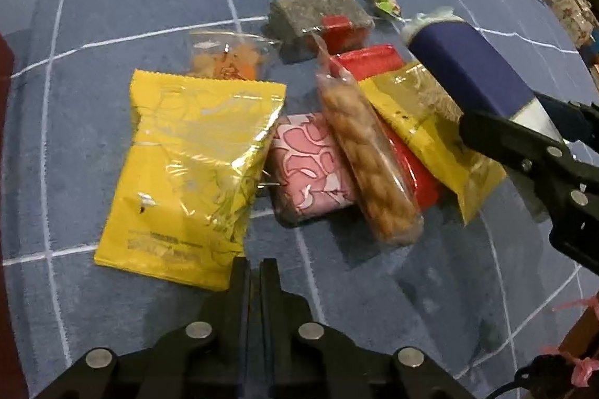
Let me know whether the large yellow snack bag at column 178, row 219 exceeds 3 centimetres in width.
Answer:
Yep.
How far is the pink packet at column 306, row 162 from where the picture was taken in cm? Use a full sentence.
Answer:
The z-distance from the camera to the pink packet at column 306, row 162 is 13.8 centimetres.
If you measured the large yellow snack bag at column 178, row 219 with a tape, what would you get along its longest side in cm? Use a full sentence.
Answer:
Physically, the large yellow snack bag at column 178, row 219 is about 9.1 centimetres in length.
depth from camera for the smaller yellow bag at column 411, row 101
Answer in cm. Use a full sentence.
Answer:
In camera coordinates, the smaller yellow bag at column 411, row 101 has a depth of 15.9 centimetres.
